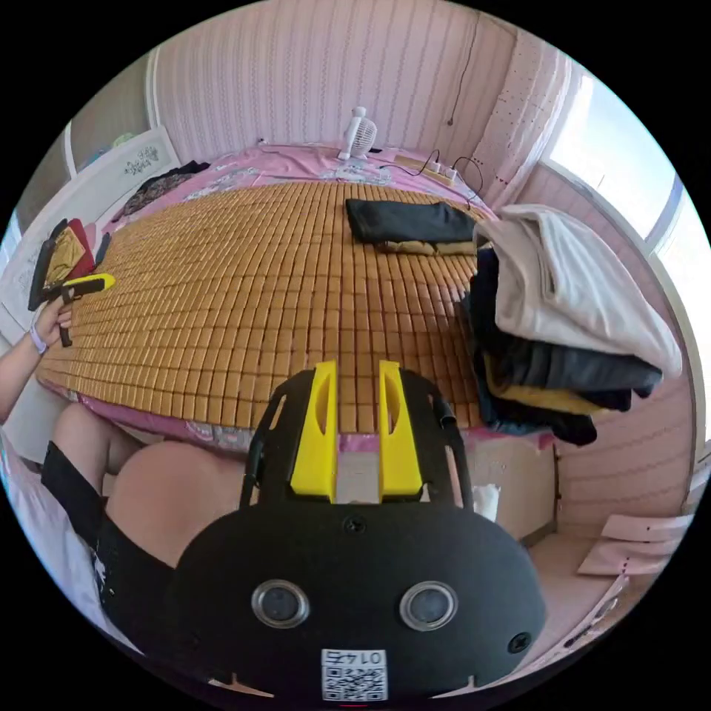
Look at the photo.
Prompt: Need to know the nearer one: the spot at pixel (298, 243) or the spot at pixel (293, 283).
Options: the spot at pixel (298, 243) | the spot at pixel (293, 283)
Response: the spot at pixel (293, 283)

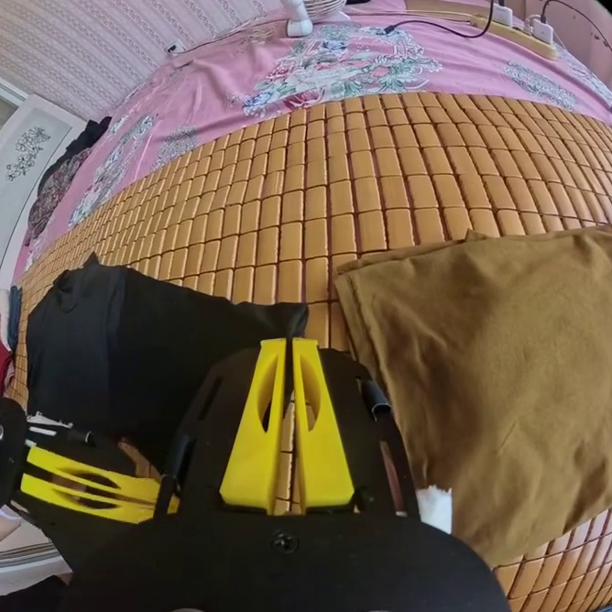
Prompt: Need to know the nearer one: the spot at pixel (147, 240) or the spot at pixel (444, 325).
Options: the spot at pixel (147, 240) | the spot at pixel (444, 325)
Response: the spot at pixel (444, 325)

